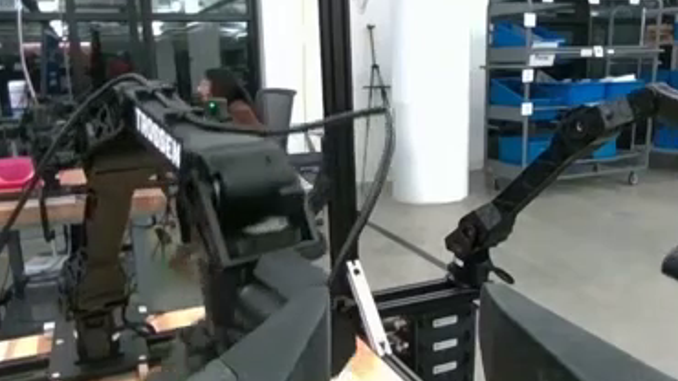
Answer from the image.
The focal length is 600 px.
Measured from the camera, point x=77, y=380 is 78 centimeters away.
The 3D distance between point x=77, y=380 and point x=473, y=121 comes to 485 centimeters.
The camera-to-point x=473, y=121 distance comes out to 530 centimeters.
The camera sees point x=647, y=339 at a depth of 268 centimeters.
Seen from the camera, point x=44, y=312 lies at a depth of 282 centimeters.
